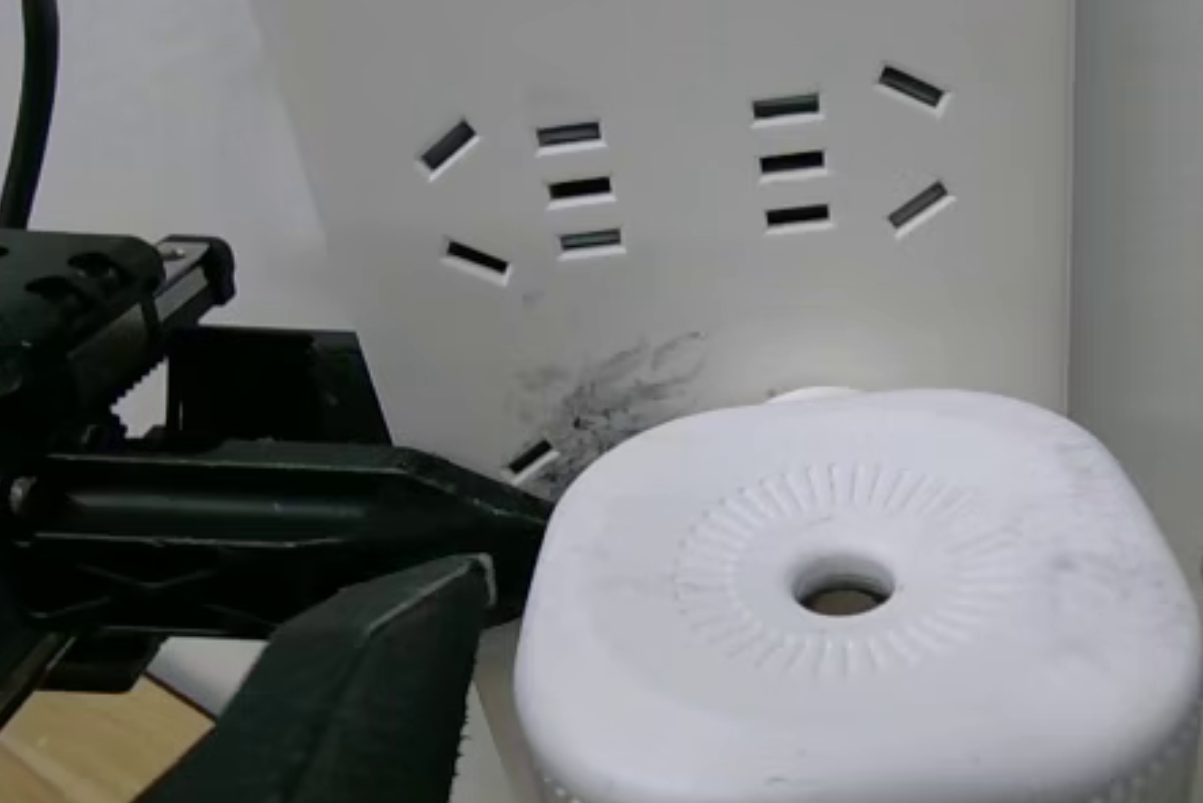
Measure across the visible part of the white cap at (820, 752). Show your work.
Physical size ≈ 5.2 cm
Edge pixels: (543, 773), (1194, 726)
Size in pixels = sqrt((1194 - 543)^2 + (773 - 726)^2) = 653 px
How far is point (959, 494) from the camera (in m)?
0.106
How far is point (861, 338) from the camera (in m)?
0.139
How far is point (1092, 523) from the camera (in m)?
0.099
